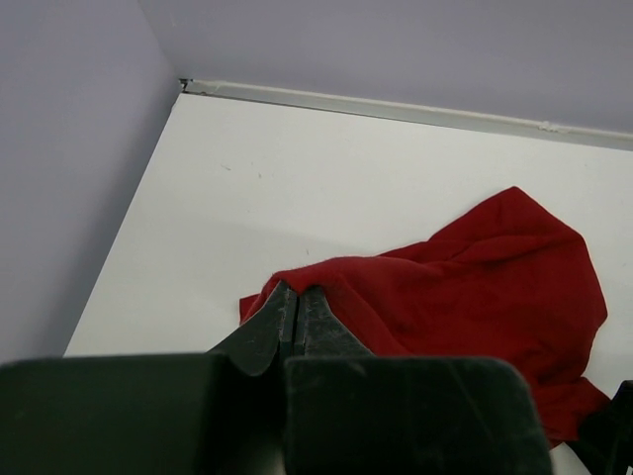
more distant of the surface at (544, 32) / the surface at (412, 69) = surface at (412, 69)
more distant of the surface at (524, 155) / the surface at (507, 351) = surface at (524, 155)
